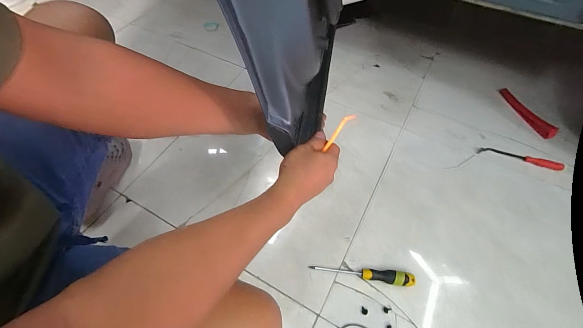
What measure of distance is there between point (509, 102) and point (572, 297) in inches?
24.01

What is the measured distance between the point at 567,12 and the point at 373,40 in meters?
0.587

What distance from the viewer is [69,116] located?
0.862ft

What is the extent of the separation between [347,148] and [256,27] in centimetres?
57.4

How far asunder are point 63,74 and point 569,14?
0.958 m

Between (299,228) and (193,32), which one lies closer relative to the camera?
(299,228)

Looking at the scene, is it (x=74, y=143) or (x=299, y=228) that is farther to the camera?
(x=299, y=228)

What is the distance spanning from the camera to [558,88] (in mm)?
892

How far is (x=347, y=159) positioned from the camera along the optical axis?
80.3cm

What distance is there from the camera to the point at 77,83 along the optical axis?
25.3cm

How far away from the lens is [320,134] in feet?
1.365

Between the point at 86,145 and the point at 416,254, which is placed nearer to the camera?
the point at 86,145

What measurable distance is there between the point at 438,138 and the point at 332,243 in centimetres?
48.7

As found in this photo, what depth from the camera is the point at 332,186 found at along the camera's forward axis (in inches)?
30.15

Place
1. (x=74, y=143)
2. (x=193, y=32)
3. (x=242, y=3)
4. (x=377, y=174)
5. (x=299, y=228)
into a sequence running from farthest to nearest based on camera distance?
1. (x=193, y=32)
2. (x=377, y=174)
3. (x=299, y=228)
4. (x=74, y=143)
5. (x=242, y=3)

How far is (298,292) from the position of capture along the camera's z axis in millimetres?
616

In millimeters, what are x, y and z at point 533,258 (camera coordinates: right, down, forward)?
(576, 226, 662)

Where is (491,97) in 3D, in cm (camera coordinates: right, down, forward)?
(69.1, -22.8, 95.9)

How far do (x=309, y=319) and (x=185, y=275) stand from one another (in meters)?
0.439

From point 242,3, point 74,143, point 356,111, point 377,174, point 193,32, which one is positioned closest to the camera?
point 242,3

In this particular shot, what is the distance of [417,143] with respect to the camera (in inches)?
33.26

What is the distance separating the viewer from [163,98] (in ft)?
0.998

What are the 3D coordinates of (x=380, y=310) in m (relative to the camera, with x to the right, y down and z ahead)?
(0.192, 0.316, 0.600)
